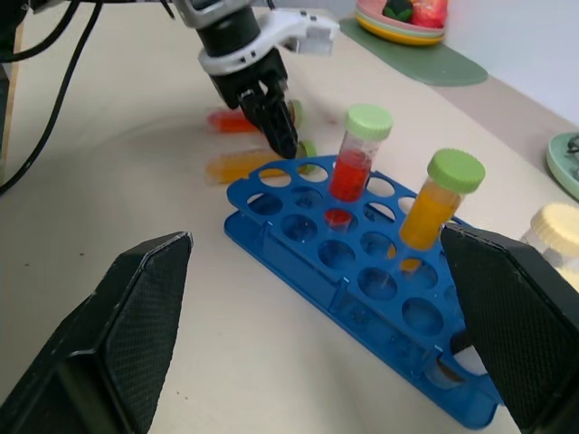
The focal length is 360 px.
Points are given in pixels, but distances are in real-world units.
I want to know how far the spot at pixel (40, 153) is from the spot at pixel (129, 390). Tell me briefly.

Close to 14.3 inches.

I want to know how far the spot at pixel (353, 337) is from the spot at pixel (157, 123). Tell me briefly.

Close to 12.2 inches.

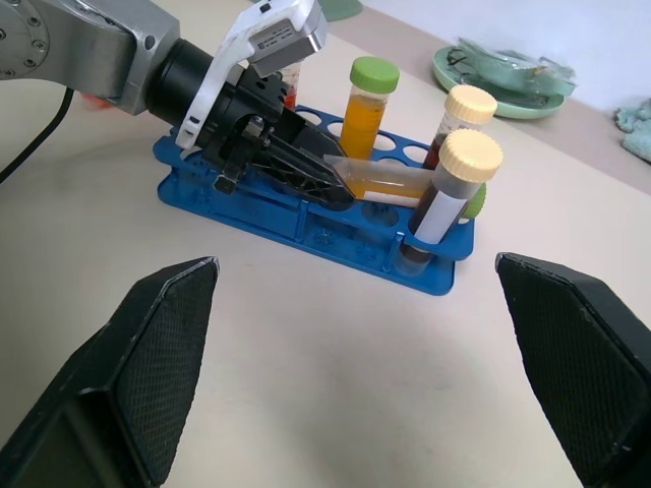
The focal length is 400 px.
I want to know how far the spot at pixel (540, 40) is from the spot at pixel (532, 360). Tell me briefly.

Close to 27.2 inches.

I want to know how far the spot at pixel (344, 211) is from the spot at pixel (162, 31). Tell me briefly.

Close to 6.0 inches.

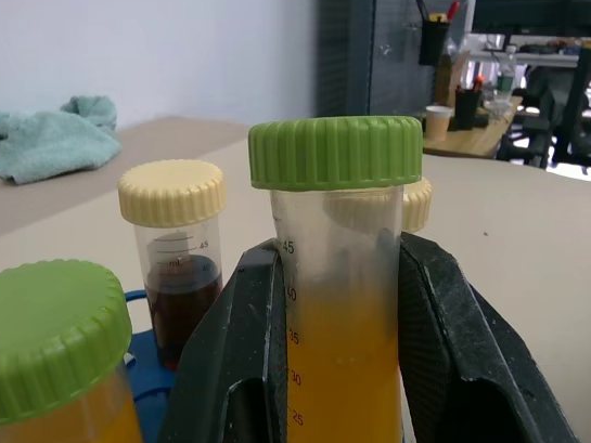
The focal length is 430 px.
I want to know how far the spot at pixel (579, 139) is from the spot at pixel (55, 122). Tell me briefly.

Close to 52.2 inches.

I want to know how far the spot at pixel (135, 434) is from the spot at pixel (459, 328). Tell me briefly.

Close to 3.4 inches.

